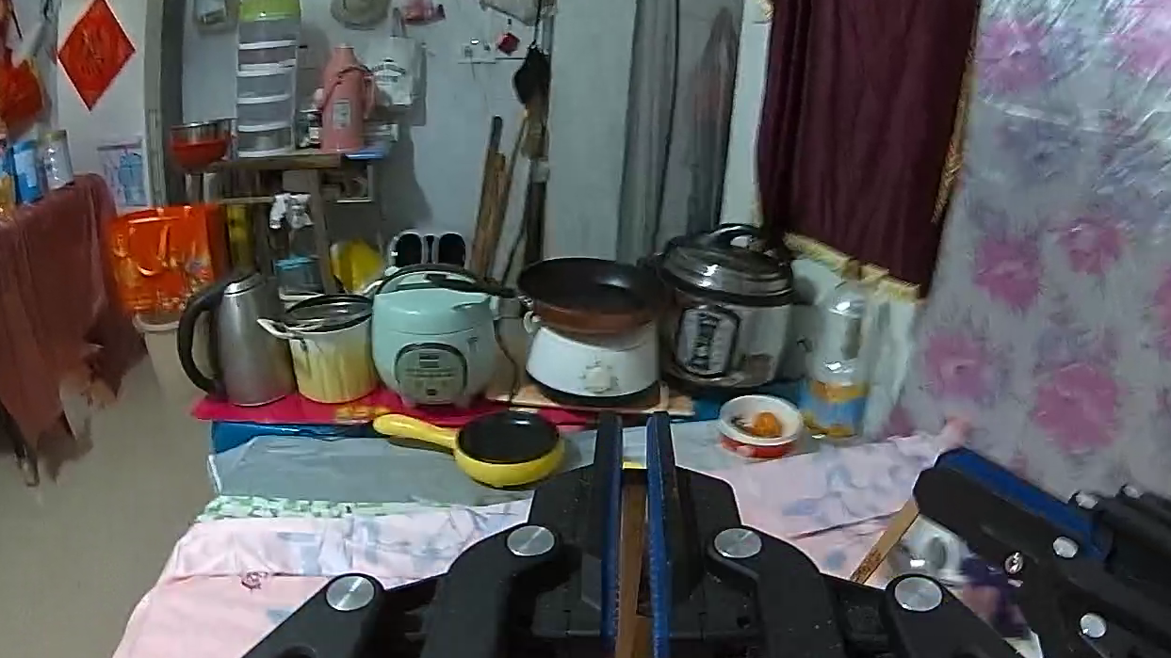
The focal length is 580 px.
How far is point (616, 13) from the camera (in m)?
2.09
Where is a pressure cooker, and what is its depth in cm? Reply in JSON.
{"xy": [727, 311], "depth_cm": 95.6}
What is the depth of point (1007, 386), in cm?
62.7
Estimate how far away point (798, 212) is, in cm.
108.8
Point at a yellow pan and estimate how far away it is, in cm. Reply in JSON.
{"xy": [502, 447], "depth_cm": 76.1}
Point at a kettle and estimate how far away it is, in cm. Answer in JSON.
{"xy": [252, 362], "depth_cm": 82.2}
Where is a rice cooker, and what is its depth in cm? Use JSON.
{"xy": [434, 319], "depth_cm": 85.7}
